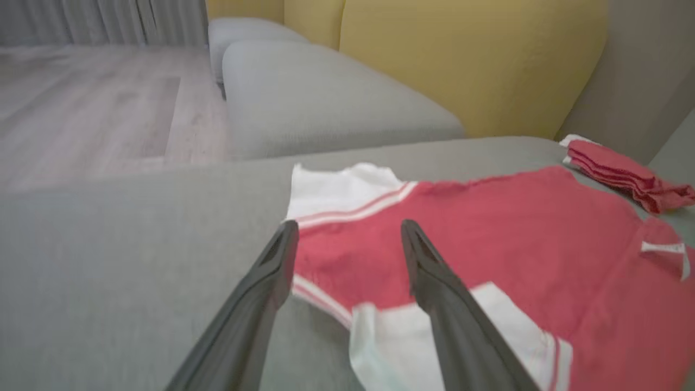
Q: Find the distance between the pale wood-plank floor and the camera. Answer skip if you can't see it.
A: 125.7 centimetres
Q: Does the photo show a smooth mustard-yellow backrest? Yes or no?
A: yes
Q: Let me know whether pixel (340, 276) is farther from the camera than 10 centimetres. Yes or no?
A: yes
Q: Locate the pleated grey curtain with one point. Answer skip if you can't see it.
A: (102, 21)
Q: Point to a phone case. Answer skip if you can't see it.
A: skip
